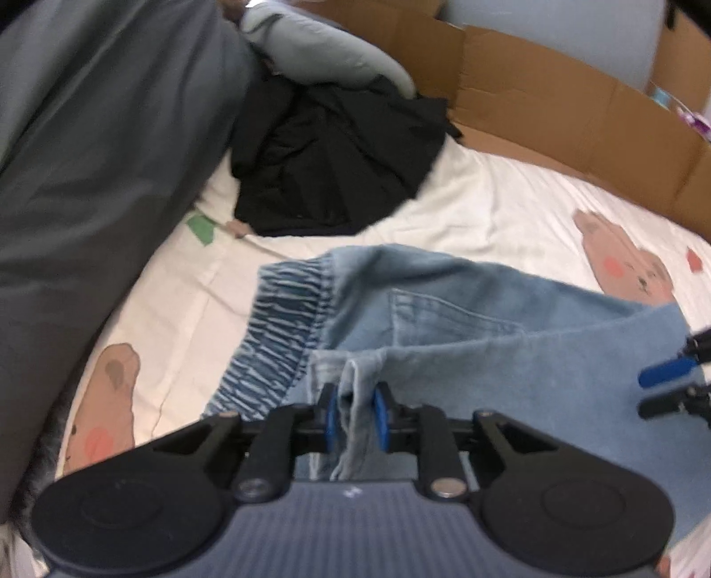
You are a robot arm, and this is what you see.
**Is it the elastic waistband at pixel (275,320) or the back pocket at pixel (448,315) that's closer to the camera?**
The elastic waistband

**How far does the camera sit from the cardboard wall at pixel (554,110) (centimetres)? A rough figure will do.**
42 centimetres

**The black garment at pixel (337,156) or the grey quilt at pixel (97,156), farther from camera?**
The black garment

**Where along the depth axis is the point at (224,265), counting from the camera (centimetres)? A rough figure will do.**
31 centimetres

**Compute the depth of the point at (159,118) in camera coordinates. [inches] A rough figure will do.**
10 inches

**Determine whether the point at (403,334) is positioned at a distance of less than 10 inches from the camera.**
Yes

